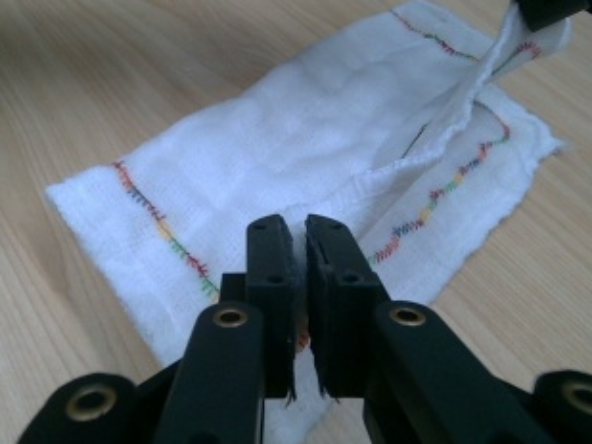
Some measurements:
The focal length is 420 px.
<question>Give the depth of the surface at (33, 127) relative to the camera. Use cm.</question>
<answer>18.7</answer>
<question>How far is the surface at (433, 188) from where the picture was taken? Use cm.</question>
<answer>22.1</answer>
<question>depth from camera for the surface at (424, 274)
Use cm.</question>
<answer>19.5</answer>
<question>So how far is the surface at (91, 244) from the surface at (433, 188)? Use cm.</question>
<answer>16.6</answer>
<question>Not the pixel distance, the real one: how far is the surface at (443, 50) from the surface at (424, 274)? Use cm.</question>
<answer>17.0</answer>
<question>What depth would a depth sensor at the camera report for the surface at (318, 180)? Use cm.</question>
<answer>19.2</answer>
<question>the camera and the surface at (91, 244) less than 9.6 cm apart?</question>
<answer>No.</answer>
